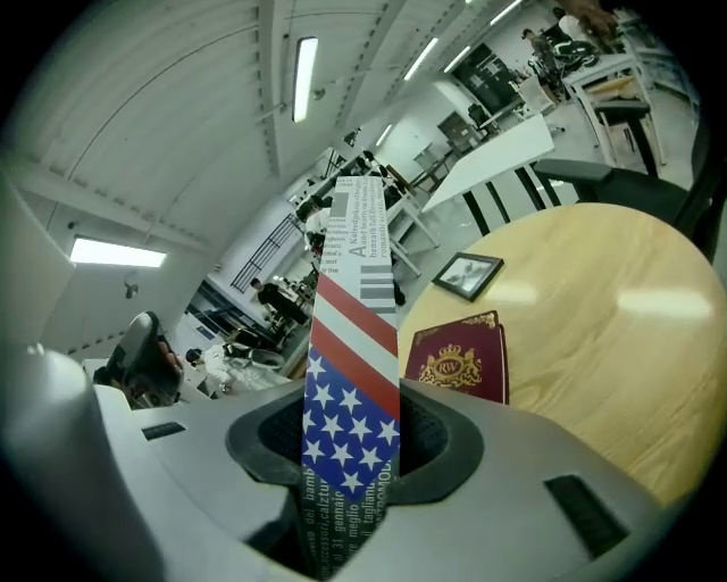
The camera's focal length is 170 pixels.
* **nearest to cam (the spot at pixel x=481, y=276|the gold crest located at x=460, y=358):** The gold crest located at x=460, y=358
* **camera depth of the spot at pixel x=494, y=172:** 48 cm
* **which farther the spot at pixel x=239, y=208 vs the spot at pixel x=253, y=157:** The spot at pixel x=239, y=208
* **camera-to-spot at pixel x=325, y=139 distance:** 267 cm
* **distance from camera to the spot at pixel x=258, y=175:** 223 cm
